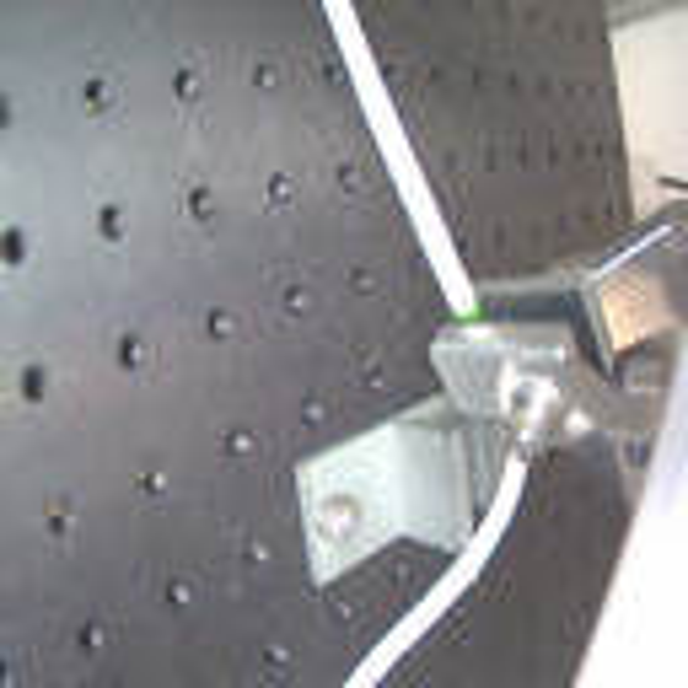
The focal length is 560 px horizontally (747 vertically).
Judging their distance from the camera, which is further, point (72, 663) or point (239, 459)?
point (239, 459)

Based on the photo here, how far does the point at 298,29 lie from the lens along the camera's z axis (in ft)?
0.52

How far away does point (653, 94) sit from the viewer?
64.3 centimetres

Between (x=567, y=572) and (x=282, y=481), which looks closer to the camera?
(x=282, y=481)

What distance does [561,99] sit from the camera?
0.800ft

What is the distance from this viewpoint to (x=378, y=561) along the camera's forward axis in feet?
0.58

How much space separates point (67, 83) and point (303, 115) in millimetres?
67

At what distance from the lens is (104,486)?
125 millimetres

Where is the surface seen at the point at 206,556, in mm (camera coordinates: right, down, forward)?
(-35, 42, 141)

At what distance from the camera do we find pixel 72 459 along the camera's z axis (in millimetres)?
120

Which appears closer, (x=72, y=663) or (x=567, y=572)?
(x=72, y=663)

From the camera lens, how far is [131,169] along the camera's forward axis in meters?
0.13

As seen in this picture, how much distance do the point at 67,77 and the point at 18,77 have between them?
0.01 m

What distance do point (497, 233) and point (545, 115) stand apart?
5.7 centimetres

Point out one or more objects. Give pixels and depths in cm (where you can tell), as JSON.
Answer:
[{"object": "cable", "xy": [405, 147]}, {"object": "fixture", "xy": [378, 497], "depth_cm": 17.4}]

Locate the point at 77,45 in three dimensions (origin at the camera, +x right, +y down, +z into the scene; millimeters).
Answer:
(-63, -54, 119)

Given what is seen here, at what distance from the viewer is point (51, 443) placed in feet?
0.39

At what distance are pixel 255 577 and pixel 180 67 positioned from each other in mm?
105
